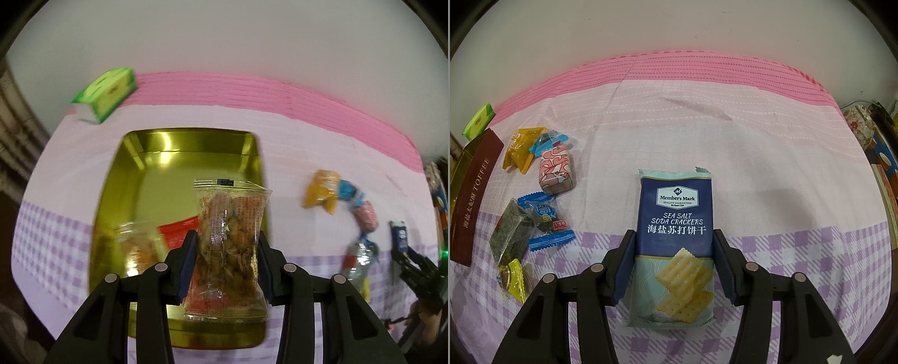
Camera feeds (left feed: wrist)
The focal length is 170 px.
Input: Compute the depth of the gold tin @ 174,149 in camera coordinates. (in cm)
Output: 23.6 centimetres.
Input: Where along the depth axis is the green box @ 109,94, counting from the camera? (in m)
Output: 0.257 metres.
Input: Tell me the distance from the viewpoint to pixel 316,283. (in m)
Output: 0.067 metres.
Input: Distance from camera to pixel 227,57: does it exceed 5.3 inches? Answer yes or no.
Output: Yes.
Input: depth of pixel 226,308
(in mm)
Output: 88 millimetres.
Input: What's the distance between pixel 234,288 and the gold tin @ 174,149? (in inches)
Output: 8.0 inches.
